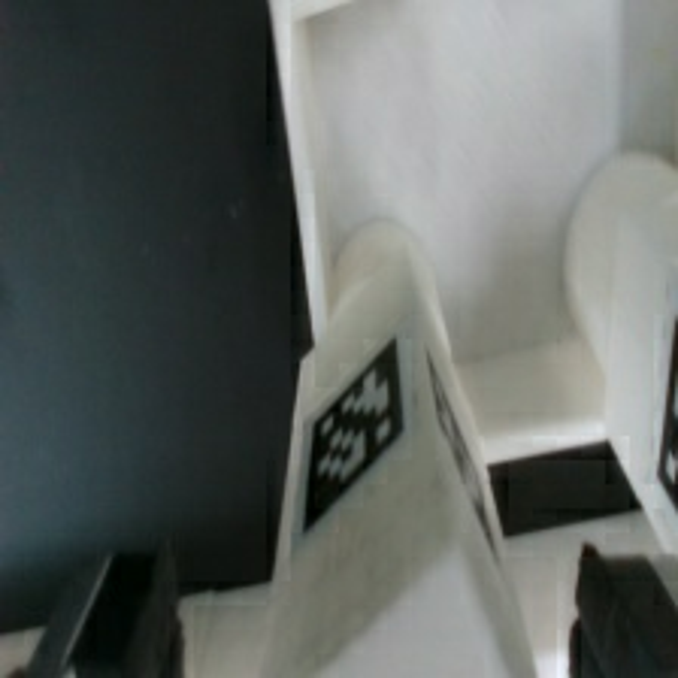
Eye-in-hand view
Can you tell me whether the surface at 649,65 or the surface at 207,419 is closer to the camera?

The surface at 649,65 is in front.

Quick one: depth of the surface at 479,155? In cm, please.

Approximately 13.3 centimetres.

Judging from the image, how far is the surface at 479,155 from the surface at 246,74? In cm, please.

The distance is about 6.5 centimetres.

